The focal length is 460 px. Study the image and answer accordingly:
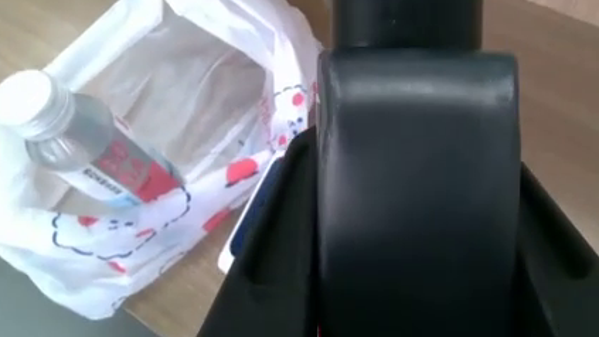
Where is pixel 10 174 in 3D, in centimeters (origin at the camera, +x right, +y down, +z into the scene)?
(-21.9, 0.5, 38.2)

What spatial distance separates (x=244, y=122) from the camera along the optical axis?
47.7cm

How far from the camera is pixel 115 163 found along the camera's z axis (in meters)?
0.334

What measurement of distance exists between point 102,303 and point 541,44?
0.494 m

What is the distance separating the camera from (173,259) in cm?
41.7

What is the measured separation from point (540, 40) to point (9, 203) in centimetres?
50.5

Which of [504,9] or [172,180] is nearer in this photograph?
[172,180]

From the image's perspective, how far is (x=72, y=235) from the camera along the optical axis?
1.168 feet

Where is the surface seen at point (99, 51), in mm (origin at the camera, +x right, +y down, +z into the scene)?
(-200, -119, 496)

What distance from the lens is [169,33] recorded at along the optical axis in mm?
508

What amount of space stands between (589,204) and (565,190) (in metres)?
0.023

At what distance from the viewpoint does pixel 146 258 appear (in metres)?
0.394

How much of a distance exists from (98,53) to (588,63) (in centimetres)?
50.3

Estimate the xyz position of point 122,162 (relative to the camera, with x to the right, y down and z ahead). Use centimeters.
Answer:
(-12.2, -0.5, 34.0)

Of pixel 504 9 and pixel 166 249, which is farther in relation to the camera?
pixel 504 9

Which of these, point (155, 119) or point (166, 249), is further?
point (155, 119)

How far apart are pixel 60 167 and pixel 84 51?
0.722ft

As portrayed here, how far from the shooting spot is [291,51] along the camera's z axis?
41.9 cm

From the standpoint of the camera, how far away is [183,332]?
0.411 m

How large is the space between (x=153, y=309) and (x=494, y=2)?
47.5 cm

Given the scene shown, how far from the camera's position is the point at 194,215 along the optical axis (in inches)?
15.38
